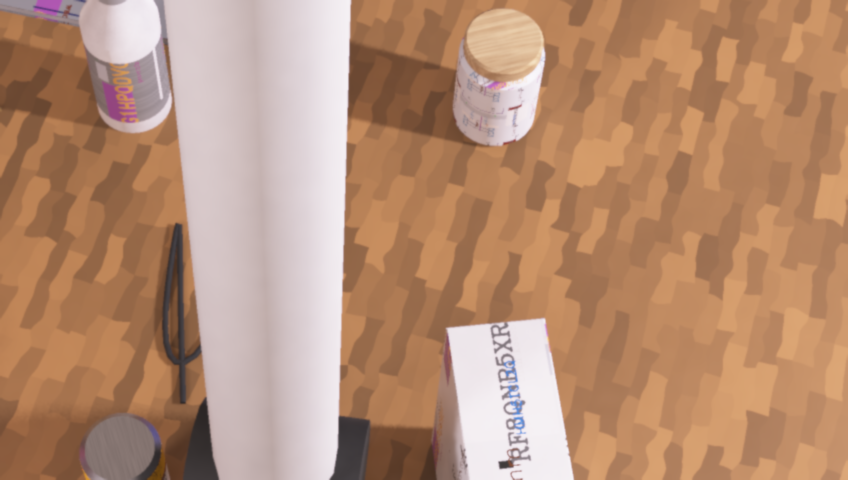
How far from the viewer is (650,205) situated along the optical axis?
138.1 cm

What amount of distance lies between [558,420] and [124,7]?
0.46 meters

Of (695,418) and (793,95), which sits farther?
(793,95)

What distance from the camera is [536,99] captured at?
1.37 m

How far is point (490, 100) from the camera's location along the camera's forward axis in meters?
1.34

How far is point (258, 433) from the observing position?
3.119 feet

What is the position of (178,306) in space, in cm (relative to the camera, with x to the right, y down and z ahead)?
(-18.6, 5.0, 131.6)

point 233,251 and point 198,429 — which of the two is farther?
point 198,429

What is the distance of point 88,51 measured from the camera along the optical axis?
131.0 cm

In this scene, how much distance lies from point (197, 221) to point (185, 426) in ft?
1.64

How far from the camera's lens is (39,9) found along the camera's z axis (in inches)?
56.38

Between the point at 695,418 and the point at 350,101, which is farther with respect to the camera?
the point at 350,101

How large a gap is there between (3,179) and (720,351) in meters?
0.57

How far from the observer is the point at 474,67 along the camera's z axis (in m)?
1.32

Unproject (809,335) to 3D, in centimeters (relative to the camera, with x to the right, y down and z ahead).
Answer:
(29.6, 7.3, 133.3)

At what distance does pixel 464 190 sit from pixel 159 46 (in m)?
0.26

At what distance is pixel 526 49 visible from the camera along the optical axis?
4.319 feet
